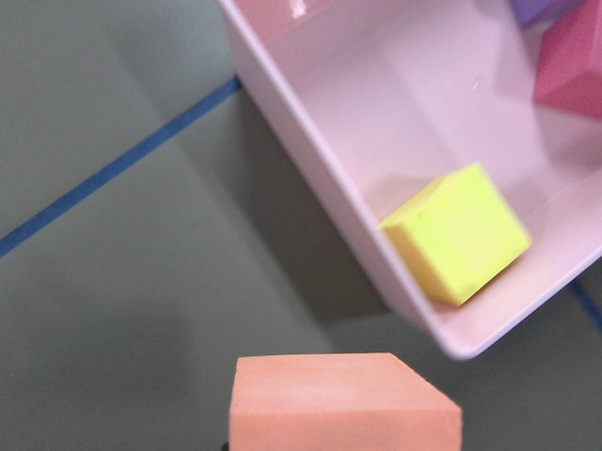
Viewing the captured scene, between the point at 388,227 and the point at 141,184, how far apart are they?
6.84 inches

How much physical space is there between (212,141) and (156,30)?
0.299ft

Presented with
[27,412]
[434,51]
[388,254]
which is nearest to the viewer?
[388,254]

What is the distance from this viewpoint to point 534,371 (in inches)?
13.18

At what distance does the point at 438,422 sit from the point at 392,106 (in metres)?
0.271

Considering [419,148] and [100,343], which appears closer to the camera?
[100,343]

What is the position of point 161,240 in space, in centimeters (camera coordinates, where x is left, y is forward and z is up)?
(9.8, 30.8, -0.8)

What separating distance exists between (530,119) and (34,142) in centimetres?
37.2

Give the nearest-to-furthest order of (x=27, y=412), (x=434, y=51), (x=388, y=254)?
(x=388, y=254) < (x=27, y=412) < (x=434, y=51)

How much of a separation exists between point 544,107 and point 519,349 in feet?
0.632

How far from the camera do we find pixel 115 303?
30.1 centimetres

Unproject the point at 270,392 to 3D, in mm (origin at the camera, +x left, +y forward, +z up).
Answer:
(9, 122, -46)

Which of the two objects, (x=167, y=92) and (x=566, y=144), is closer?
(x=167, y=92)

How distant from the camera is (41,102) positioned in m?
0.305

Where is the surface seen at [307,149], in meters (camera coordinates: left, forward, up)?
(-0.003, 0.248, 0.044)

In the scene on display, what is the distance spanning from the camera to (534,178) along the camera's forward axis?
1.135 feet

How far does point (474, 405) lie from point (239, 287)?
0.197m

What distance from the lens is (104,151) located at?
0.307m

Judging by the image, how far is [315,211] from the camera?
1.057ft

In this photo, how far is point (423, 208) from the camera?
0.267m

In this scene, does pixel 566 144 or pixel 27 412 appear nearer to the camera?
pixel 27 412

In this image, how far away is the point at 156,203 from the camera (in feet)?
1.014

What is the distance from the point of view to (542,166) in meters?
0.347
